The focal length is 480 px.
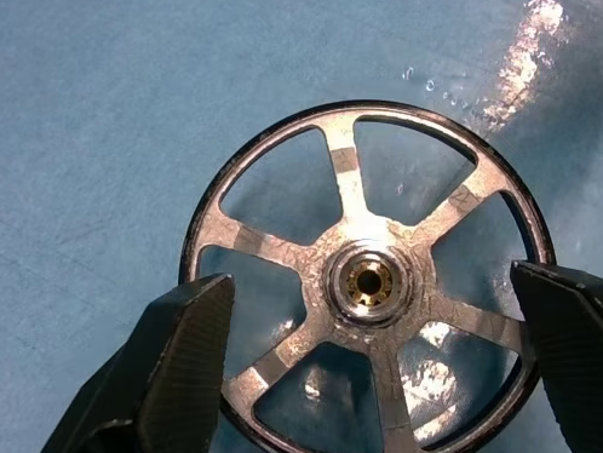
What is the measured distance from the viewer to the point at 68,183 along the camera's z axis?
154 mm

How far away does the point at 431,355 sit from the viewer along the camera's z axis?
123mm

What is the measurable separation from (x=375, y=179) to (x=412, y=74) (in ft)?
0.149

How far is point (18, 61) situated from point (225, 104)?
0.079 m

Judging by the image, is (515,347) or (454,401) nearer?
(515,347)

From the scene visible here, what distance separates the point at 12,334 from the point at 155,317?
8.3cm

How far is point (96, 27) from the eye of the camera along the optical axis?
178 mm

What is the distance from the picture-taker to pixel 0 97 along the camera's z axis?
16.7cm

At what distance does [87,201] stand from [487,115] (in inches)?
5.23

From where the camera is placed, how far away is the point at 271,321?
13.2 cm

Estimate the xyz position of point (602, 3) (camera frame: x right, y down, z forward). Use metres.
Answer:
(0.117, -0.087, 0.175)

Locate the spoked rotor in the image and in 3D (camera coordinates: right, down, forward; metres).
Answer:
(368, 281), at (0.014, 0.012, 0.099)

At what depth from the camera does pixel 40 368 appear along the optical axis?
0.133 m

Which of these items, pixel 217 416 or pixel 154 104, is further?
pixel 154 104

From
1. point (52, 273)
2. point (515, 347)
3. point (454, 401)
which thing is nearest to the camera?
point (515, 347)

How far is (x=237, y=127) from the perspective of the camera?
0.522 feet

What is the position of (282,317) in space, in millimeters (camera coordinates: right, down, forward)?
(-5, 25, 132)

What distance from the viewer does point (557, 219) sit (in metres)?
0.141
